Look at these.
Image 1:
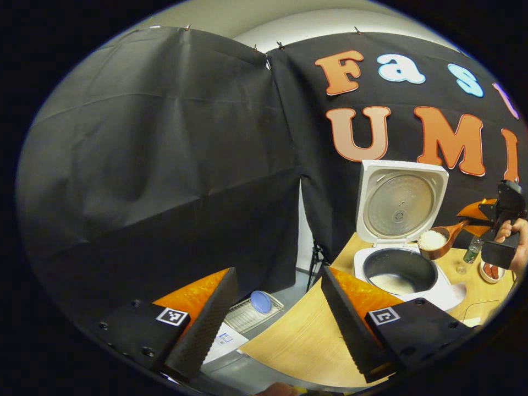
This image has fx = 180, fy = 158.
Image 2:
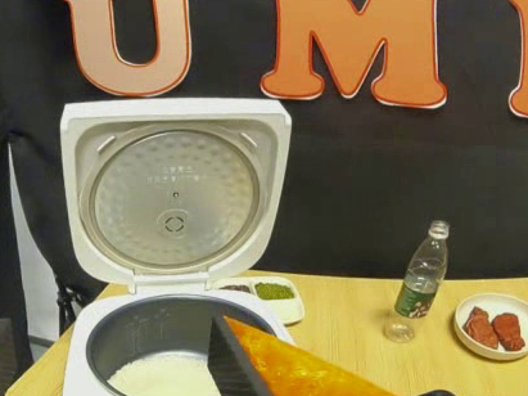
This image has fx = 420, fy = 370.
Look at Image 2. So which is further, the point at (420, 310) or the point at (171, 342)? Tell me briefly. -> The point at (420, 310), I'd say.
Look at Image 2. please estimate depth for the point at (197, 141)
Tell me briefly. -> Roughly 42.0 centimeters.
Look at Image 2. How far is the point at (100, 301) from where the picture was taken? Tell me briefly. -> Roughly 48.1 centimeters from the viewpoint.
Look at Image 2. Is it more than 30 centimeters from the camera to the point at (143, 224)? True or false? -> True.
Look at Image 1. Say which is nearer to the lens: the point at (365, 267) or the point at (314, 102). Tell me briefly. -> That's the point at (365, 267).
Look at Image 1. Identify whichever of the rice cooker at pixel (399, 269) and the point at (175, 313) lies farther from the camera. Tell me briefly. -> That's the rice cooker at pixel (399, 269).
